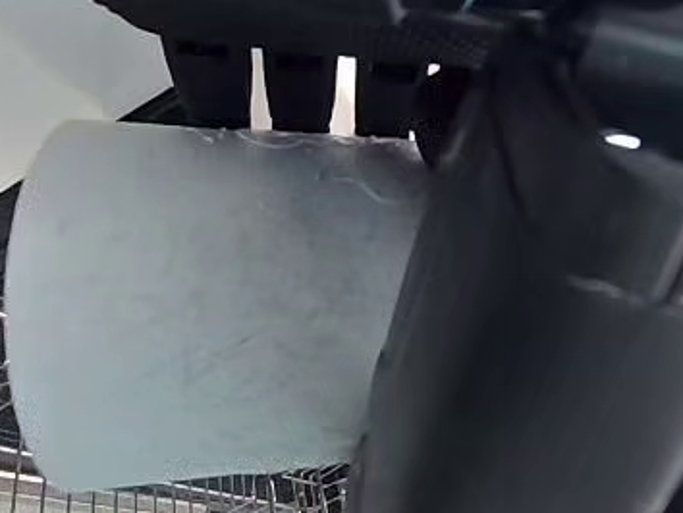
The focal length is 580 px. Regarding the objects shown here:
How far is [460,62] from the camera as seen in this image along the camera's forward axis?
8.0 centimetres

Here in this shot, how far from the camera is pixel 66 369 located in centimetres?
9.3

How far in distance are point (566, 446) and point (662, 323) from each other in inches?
0.62

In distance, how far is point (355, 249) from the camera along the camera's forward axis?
0.09m

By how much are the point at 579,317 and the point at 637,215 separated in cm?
1.0

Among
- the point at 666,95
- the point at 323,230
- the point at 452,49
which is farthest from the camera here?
the point at 323,230

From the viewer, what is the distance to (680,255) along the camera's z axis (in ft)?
0.15

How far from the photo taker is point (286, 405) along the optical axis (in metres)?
0.10

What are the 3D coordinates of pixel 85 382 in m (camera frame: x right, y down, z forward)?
(-0.037, 0.018, 0.093)

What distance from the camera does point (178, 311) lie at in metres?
0.09

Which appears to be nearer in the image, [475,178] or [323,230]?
[475,178]

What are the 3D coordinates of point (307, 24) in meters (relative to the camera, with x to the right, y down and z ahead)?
(-0.004, -0.030, 0.073)

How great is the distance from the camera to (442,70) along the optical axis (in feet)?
0.29

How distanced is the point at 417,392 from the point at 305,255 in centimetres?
3.5

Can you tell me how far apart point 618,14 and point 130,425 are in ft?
0.29

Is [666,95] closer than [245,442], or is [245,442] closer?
[666,95]

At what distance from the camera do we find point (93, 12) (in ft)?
0.73

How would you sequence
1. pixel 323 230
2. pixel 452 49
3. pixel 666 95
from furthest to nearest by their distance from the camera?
pixel 323 230 > pixel 452 49 > pixel 666 95

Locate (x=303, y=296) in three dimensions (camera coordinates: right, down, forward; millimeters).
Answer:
(-6, 6, 93)

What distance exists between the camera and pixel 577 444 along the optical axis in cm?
5.5

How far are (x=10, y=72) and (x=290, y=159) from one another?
0.619 ft

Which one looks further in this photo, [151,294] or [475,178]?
[151,294]
